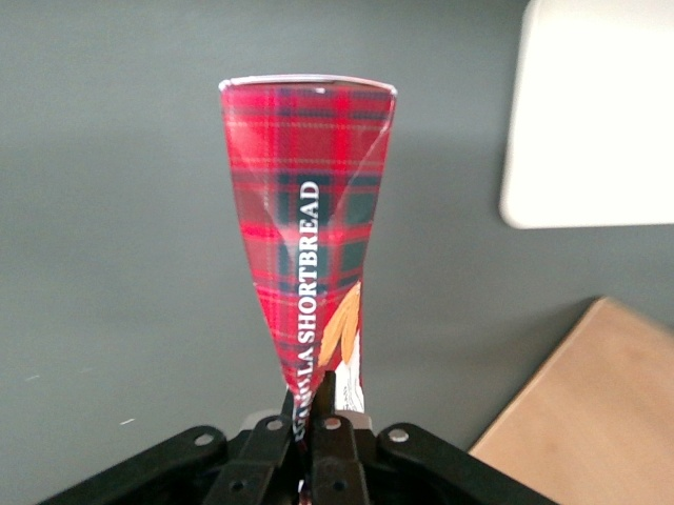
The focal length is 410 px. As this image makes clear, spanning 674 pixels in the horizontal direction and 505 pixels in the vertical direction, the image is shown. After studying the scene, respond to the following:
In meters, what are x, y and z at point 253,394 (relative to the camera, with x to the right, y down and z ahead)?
(-0.132, 0.207, 0.620)

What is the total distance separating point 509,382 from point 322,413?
0.584 meters

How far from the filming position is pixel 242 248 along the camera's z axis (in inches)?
20.65

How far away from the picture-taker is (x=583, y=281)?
1.821 feet

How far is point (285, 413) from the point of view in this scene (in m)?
0.124

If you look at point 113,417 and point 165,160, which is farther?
point 113,417

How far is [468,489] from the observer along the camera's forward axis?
0.286ft

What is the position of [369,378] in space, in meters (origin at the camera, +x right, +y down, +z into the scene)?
(0.044, 0.180, 0.612)

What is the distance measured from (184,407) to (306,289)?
2.002 feet

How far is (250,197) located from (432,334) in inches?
20.38

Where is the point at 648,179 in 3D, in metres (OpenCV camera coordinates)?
(0.377, -0.096, 0.496)

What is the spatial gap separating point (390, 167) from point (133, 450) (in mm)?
606

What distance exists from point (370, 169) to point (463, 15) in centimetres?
41.1

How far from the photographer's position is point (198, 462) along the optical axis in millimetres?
102

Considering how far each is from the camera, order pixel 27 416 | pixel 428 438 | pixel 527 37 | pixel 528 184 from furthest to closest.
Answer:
pixel 27 416
pixel 528 184
pixel 527 37
pixel 428 438

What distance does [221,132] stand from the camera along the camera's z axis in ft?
1.527

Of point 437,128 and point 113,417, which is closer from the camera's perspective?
point 437,128

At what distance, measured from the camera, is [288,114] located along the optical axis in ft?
0.323

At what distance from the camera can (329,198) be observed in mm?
105

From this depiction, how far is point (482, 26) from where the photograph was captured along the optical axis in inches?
16.86

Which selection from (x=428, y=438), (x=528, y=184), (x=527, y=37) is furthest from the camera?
(x=528, y=184)

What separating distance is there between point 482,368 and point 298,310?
0.570 m

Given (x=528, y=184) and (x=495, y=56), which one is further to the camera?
(x=528, y=184)
